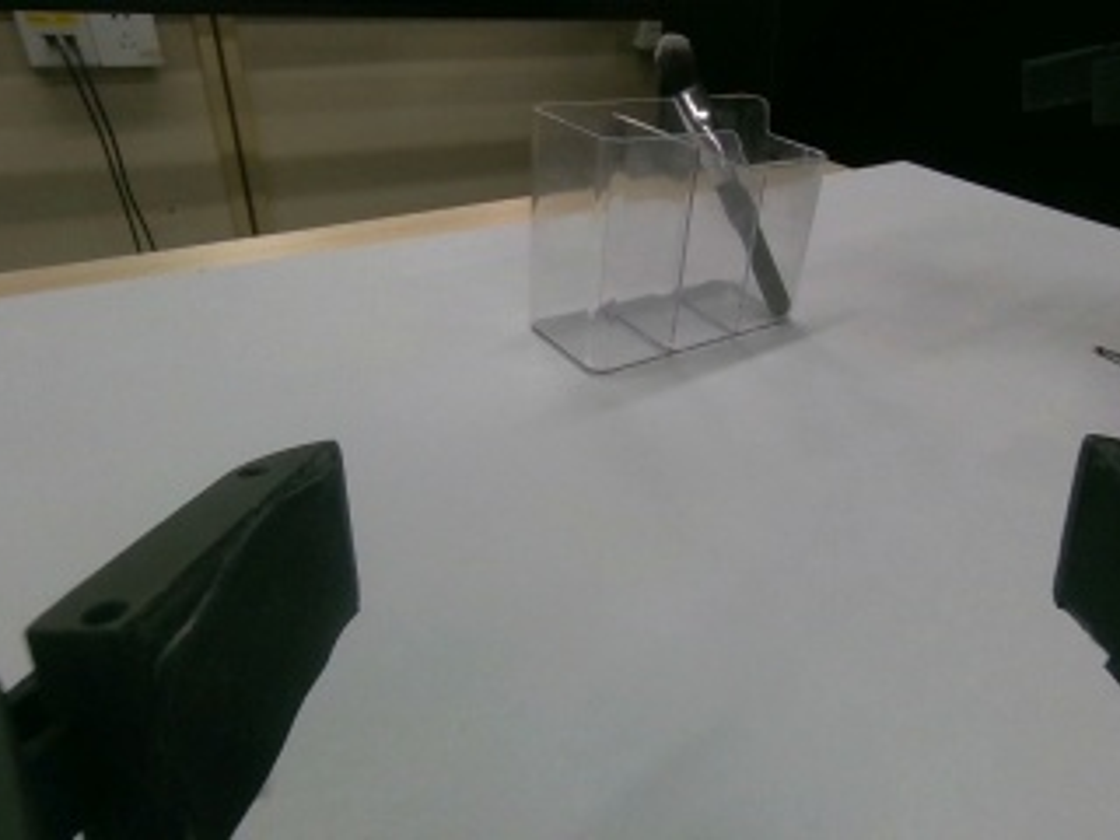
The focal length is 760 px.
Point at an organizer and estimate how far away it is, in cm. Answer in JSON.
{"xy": [673, 208], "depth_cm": 30.8}
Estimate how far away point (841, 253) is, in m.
0.485
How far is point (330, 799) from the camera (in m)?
0.167
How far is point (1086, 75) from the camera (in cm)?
36.4
